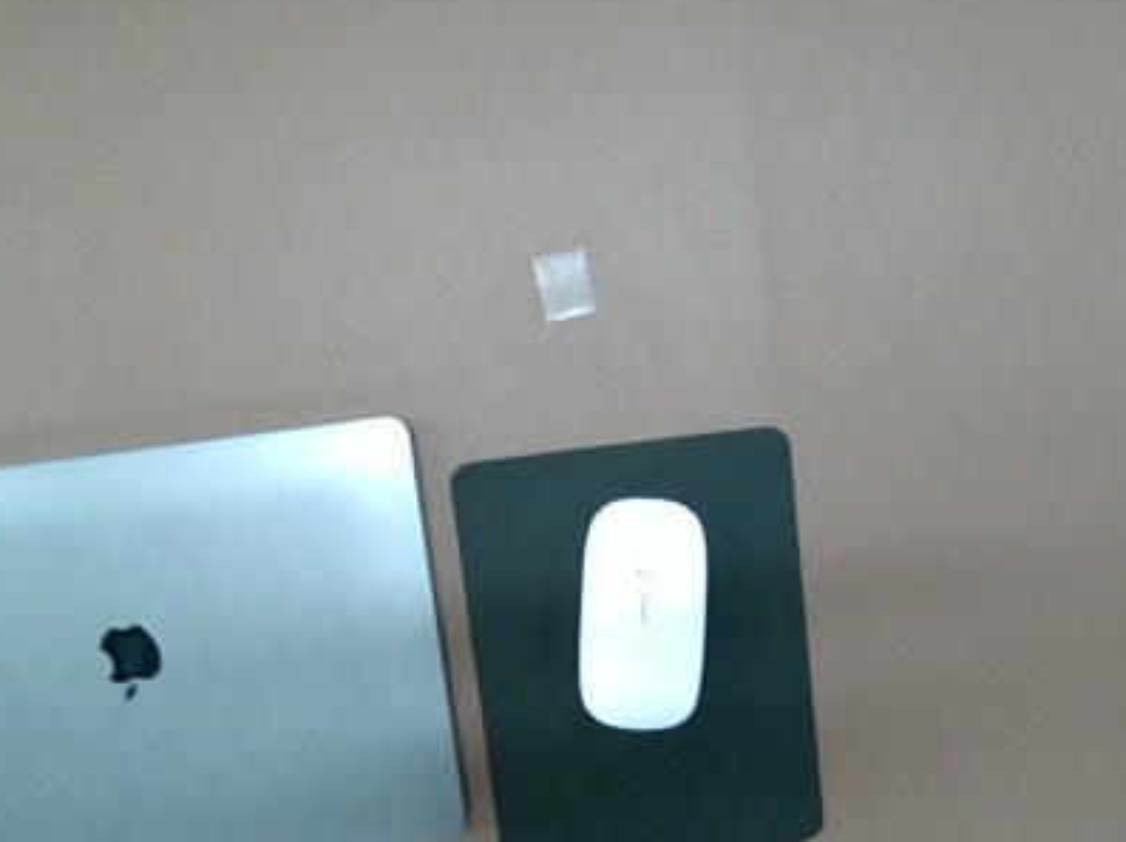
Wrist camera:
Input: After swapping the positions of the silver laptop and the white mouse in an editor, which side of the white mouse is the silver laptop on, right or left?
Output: right
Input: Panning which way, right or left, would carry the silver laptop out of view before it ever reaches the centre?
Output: right
